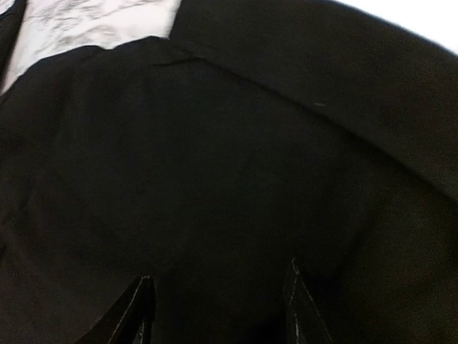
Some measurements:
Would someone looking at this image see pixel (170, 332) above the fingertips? No
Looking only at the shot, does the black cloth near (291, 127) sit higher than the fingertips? Yes
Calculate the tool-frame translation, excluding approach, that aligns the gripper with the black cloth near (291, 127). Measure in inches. Right 1.2 inches, up 2.0 inches
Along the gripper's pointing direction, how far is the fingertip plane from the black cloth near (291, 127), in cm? 3.8 centimeters
